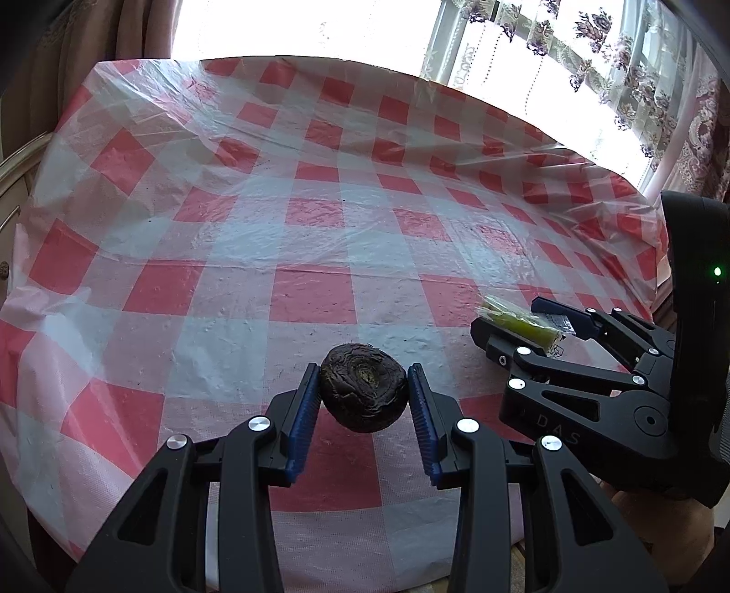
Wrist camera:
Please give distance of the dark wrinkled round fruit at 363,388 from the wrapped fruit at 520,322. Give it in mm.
100 mm

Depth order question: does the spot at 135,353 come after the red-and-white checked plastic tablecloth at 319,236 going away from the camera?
no

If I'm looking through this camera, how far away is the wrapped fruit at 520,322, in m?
0.146 m

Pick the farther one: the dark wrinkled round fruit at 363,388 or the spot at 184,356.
the spot at 184,356

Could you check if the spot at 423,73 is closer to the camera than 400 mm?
no

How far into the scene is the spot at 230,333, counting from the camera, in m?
0.156 m

